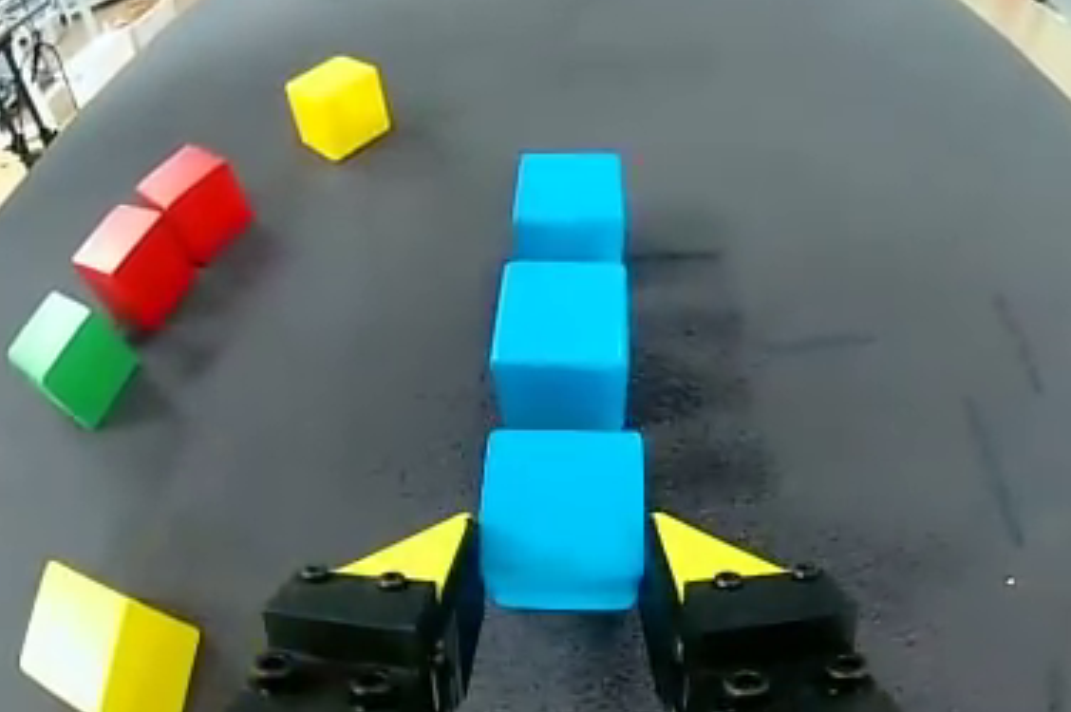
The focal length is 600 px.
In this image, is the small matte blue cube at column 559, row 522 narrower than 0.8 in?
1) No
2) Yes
1
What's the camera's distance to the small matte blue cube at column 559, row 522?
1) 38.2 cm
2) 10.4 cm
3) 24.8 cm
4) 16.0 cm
2
